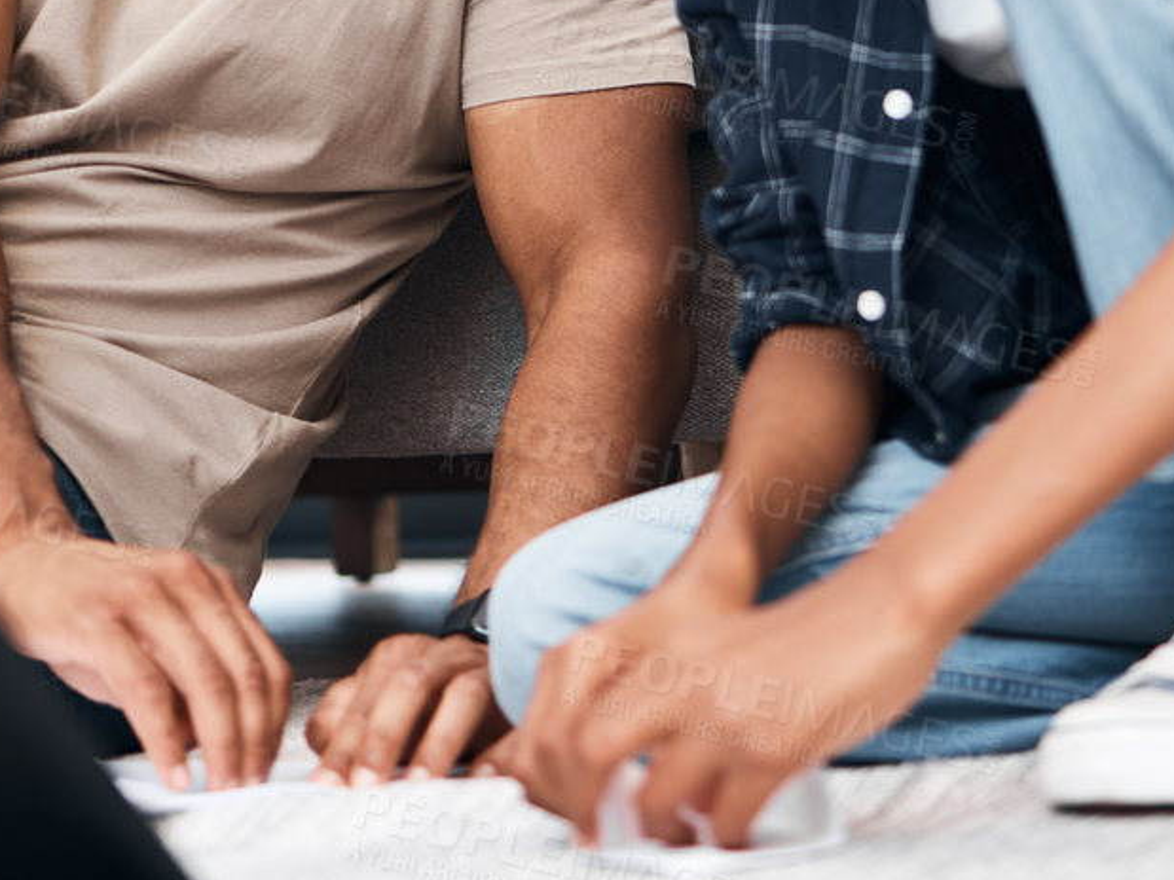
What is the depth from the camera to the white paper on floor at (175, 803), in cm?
95.8
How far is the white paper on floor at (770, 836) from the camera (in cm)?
79.7
